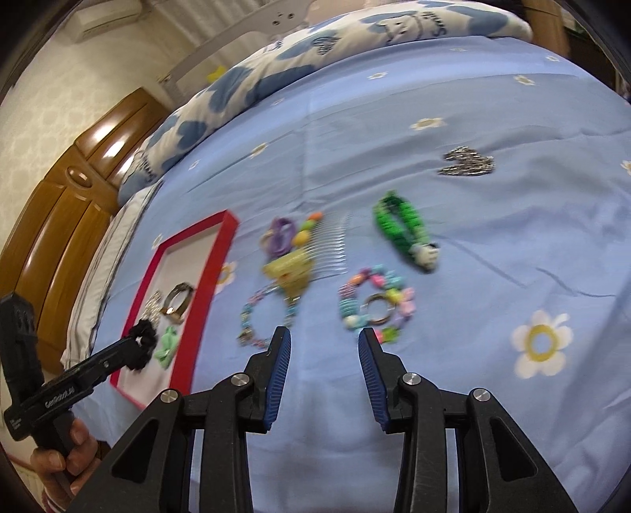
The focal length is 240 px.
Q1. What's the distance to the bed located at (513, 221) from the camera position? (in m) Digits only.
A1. 0.155

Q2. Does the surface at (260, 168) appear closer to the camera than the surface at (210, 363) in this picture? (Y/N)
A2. N

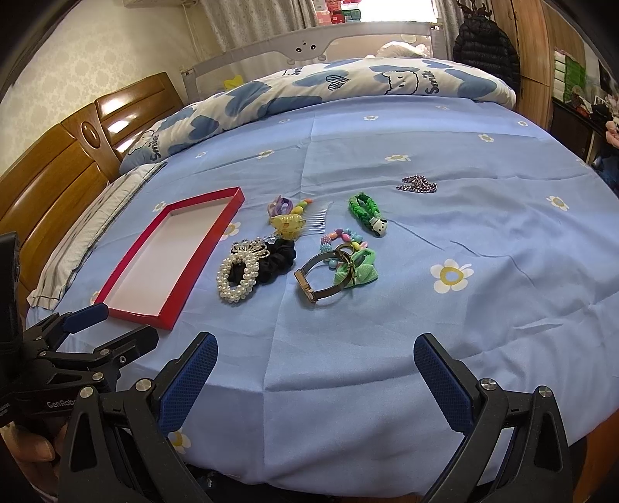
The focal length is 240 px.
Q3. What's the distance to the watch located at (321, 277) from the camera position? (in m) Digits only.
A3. 0.259

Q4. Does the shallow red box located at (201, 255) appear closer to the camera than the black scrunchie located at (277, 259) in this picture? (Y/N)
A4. N

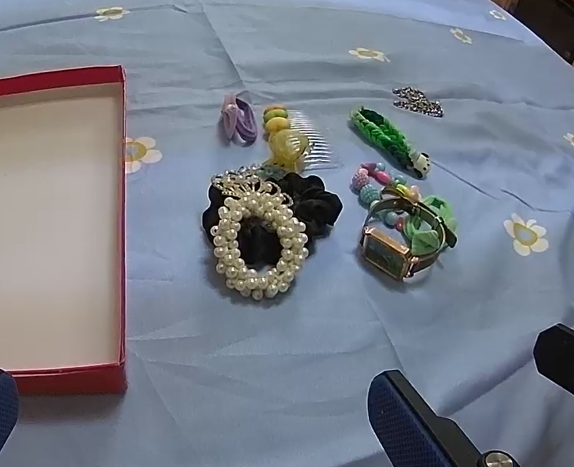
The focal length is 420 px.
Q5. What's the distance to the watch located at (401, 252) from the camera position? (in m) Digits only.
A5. 0.249

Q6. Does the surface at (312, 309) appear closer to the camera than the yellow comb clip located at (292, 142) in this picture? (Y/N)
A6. Y

